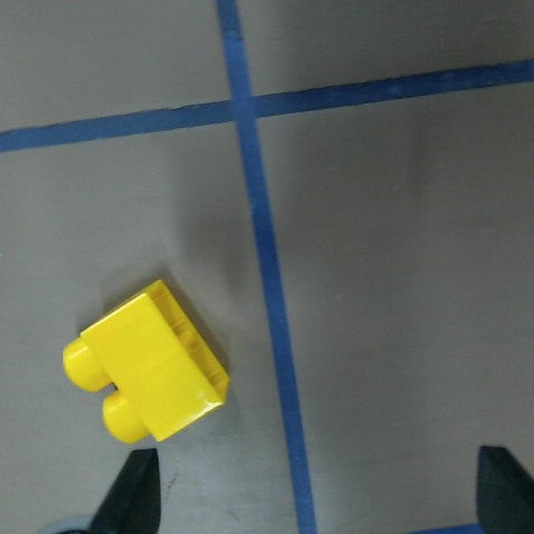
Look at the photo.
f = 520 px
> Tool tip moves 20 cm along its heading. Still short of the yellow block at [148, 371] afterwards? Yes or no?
no
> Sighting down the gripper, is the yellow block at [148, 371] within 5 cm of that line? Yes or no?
no
